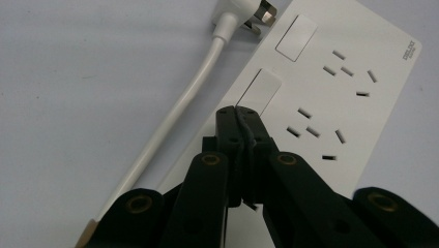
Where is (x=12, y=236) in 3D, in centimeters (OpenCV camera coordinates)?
(-10.9, 5.9, 11.8)

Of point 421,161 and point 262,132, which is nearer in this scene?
point 262,132

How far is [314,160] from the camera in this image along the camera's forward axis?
11.8cm

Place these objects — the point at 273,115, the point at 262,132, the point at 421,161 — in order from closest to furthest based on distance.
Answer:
the point at 262,132, the point at 273,115, the point at 421,161

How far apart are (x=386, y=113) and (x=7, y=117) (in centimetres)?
21.8

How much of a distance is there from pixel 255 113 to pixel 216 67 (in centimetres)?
6.6

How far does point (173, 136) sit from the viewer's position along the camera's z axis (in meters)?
0.136

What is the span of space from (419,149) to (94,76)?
218 millimetres

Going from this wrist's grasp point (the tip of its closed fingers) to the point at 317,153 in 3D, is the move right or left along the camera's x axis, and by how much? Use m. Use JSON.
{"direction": "right", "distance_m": 0.042}

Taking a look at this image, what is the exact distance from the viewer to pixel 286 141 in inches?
4.65

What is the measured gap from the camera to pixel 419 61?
6.45 inches

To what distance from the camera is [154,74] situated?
14.3 cm

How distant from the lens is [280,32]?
0.131 m

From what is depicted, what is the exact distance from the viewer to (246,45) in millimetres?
154

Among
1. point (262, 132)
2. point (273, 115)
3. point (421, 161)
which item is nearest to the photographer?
point (262, 132)

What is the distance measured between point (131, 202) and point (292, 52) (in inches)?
4.47

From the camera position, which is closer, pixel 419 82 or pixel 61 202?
pixel 61 202

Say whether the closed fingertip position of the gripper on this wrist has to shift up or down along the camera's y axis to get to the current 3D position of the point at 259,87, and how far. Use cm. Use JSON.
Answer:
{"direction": "up", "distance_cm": 2.2}

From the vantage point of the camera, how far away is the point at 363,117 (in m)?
0.125

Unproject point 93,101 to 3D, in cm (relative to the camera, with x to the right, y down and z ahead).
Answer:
(-7.7, -1.4, 13.6)

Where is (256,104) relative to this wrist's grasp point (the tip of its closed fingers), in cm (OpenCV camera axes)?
(1.0, -1.3, 0.9)

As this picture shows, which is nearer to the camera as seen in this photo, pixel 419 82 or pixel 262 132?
pixel 262 132

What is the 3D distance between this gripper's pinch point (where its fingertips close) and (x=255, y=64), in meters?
0.039

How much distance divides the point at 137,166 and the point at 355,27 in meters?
0.151

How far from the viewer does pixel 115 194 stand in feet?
0.392

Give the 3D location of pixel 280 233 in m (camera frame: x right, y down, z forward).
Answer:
(0.019, 0.034, 0.069)

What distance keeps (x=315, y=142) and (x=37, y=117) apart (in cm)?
15.9
